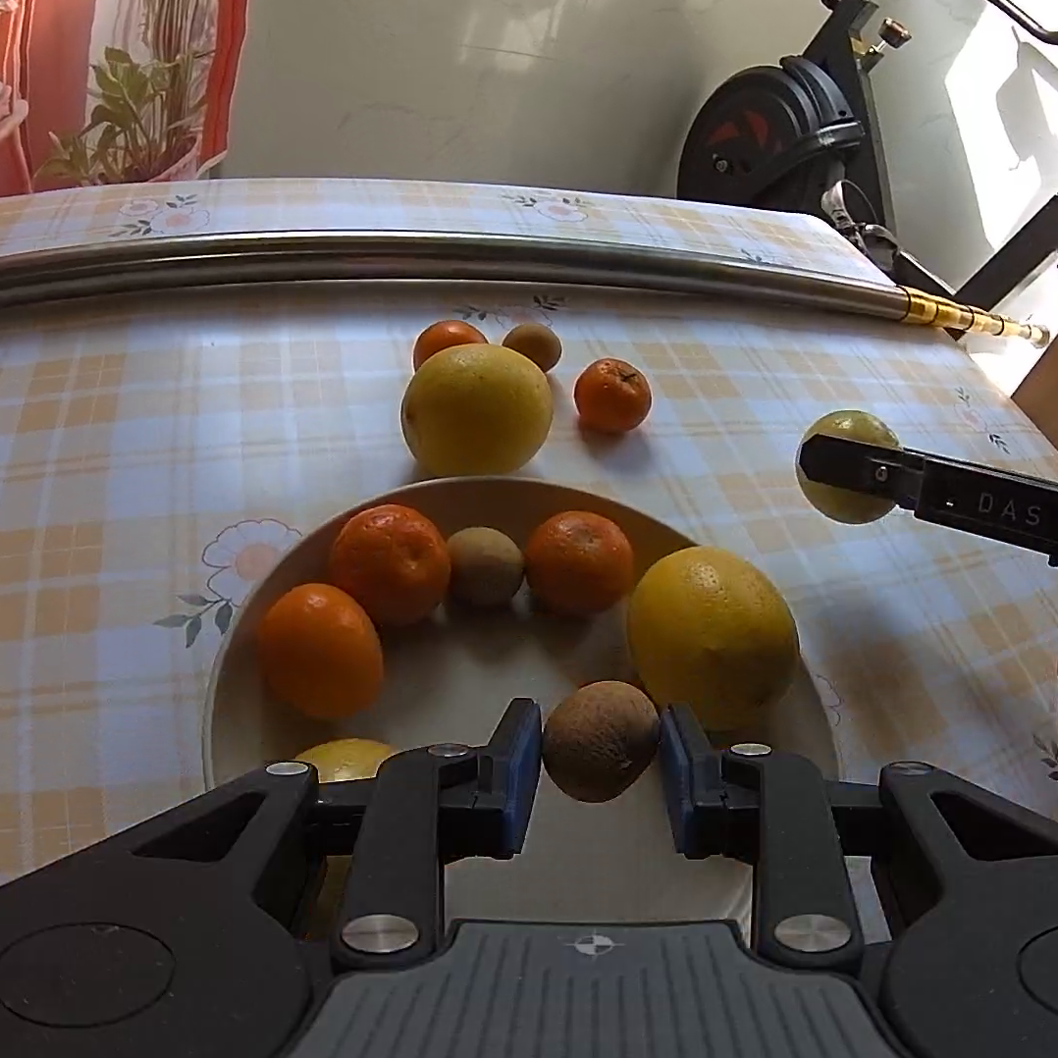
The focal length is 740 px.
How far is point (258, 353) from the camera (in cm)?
30.8
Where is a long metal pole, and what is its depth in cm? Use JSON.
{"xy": [412, 258], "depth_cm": 36.3}
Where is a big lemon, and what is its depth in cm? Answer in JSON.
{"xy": [476, 410], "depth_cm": 26.3}
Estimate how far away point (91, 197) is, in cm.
36.2
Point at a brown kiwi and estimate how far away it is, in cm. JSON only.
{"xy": [599, 748], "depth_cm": 13.3}
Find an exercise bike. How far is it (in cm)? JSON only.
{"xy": [787, 136], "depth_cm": 114.6}
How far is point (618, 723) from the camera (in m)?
0.135
